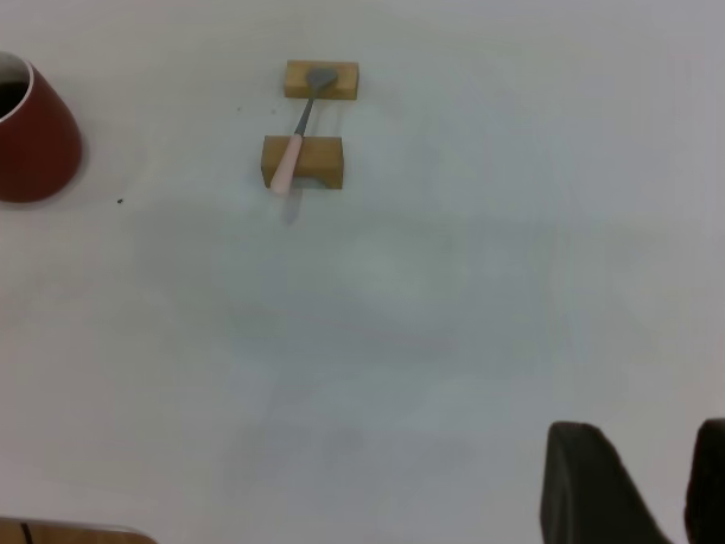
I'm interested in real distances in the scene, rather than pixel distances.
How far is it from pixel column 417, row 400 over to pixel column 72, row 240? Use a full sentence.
Between pixel column 417, row 400 and pixel column 72, row 240, the distance is 0.287 m.
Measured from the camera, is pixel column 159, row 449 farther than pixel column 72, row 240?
No
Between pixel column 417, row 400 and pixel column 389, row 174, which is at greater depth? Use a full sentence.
When pixel column 417, row 400 and pixel column 389, row 174 are compared by camera distance, the farther is pixel column 389, row 174.
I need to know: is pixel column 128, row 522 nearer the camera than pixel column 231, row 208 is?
Yes
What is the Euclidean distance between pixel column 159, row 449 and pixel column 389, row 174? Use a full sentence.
The distance separating pixel column 159, row 449 and pixel column 389, row 174 is roughly 0.272 m.
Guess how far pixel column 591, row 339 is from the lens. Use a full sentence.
Measured from the camera, pixel column 591, row 339 is 0.514 m away.
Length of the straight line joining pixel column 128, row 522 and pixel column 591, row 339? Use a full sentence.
The estimated distance from pixel column 591, row 339 to pixel column 128, row 522 is 0.332 m.
